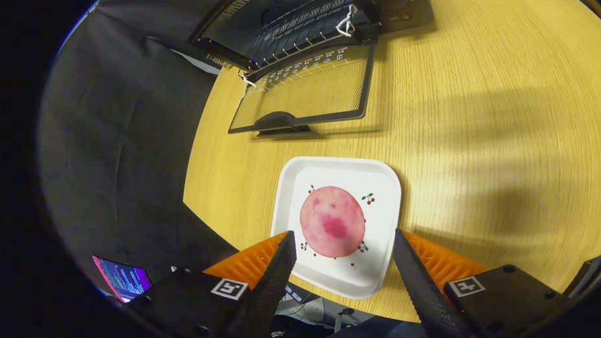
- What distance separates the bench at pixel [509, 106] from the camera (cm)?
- The depth is 10.8 cm.
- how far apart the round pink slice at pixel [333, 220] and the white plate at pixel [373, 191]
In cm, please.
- Best guess: 5.6 cm.
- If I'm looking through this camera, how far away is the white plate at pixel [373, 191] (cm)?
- 19.2 cm.
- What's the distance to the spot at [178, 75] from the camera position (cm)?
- Estimated at 80.1 cm.
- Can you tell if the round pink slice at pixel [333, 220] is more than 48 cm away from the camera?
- nope
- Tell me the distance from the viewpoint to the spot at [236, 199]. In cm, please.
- It's 38.9 cm away.
